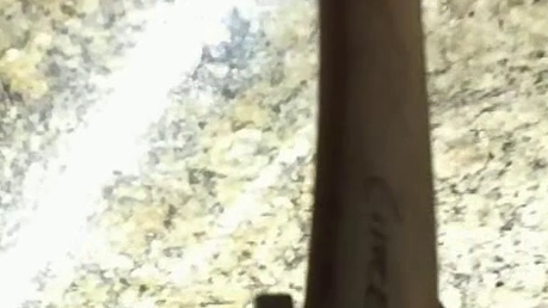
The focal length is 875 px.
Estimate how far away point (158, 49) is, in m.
0.410
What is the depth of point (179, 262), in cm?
53.3
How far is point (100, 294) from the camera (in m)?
0.556
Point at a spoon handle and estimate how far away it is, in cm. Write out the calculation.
Position in the image: (376, 138)
Endpoints: (316, 173), (431, 173)
Size in pixels = 431 - 316 = 115 px
Real size ≈ 1.9 cm
Distance = focal length × real size / size in pixels = 875 × 1.9 / 115 = 14.5 cm
